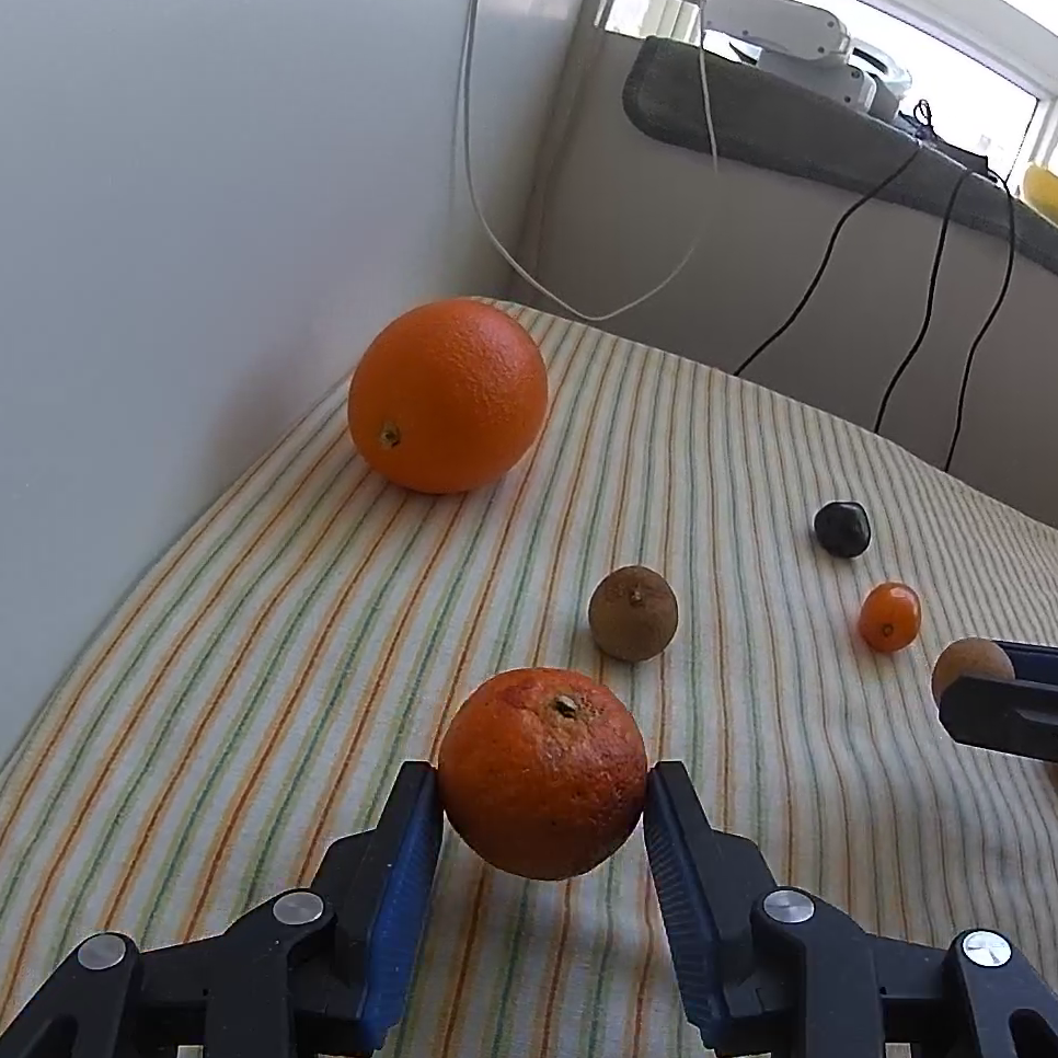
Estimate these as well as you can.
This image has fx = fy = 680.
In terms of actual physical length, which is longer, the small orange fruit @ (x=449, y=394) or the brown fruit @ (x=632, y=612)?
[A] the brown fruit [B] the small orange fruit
[B]
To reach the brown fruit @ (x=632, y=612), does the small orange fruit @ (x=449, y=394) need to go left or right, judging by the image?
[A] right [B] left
[A]
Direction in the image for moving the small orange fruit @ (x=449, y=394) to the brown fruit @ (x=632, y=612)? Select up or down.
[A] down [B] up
[A]
